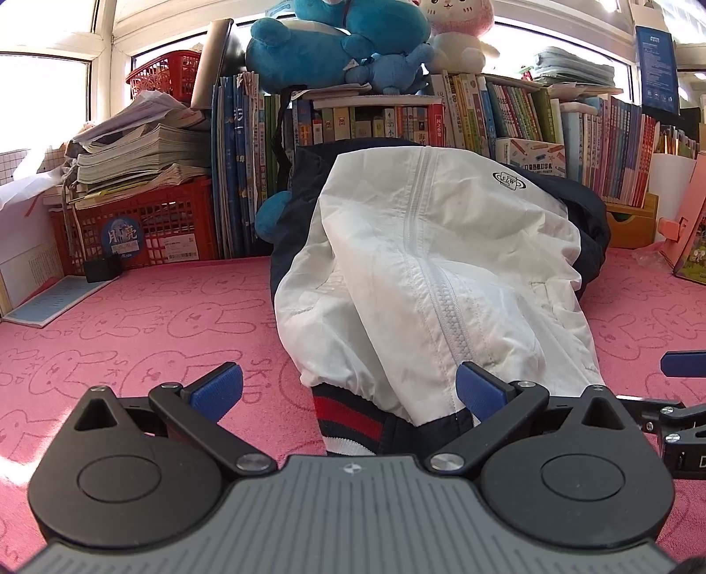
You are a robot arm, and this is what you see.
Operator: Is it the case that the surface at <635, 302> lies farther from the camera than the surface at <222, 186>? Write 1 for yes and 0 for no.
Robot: 0
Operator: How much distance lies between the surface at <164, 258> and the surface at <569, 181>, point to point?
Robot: About 624 mm
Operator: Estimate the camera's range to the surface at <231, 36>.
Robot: About 378 mm
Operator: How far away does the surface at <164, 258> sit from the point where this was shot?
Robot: About 471 mm
